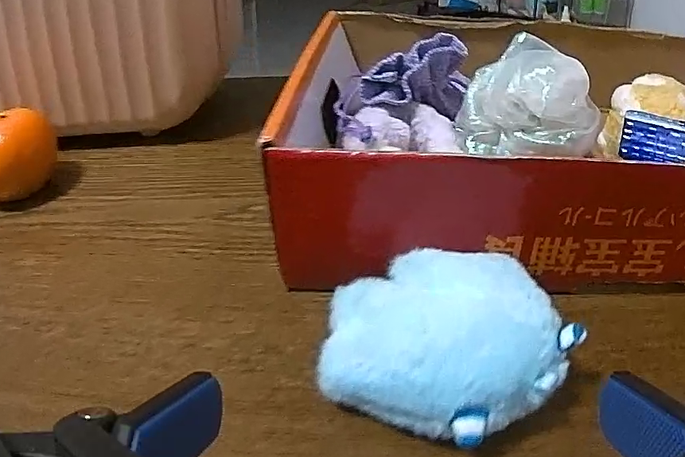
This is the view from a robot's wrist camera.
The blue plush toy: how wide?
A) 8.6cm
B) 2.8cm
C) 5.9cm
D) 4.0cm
A
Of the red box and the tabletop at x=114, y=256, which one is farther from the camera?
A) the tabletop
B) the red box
A
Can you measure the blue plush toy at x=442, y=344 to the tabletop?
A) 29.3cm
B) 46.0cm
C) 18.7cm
C
